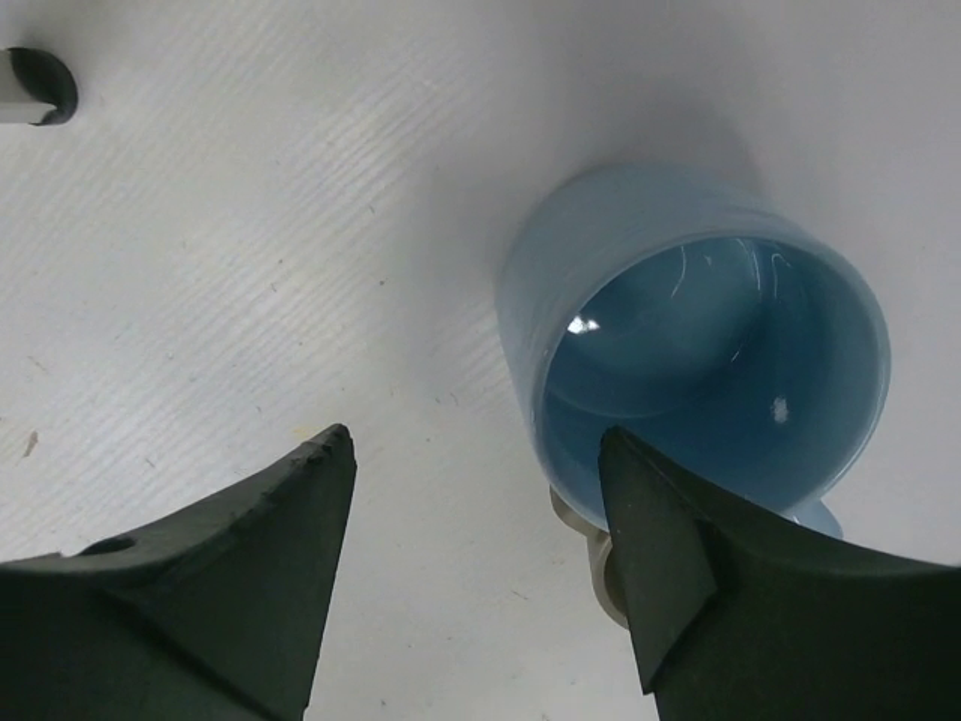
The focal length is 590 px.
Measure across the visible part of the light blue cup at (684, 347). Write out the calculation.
Physical size ≈ 12.0 cm
Edges: (503, 345), (889, 350)
Size in pixels = √((889 - 503)² + (350 - 345)²) = 386 px
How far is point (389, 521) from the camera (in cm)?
26.7
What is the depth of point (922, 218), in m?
0.209
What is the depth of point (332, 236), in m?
0.215
